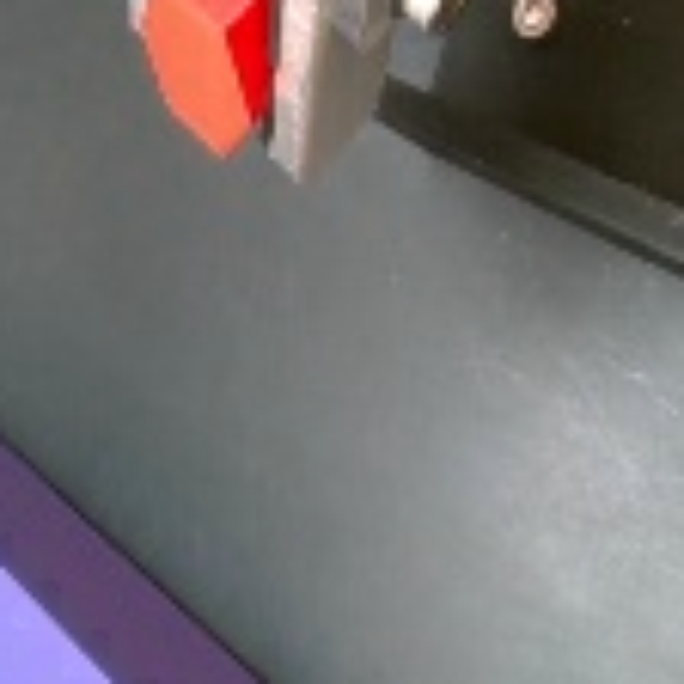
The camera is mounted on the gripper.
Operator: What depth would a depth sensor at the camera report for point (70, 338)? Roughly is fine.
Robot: About 12 in.
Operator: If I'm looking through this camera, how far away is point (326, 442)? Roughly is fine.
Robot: About 11 in.
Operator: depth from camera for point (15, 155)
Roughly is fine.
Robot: About 13 in.
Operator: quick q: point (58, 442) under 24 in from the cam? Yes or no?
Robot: Yes.
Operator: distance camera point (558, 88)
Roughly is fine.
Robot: About 9 in.
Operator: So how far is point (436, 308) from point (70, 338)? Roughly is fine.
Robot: About 5 in.
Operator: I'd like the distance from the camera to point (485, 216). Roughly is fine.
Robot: About 10 in.
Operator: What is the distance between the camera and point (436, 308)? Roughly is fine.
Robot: About 10 in.
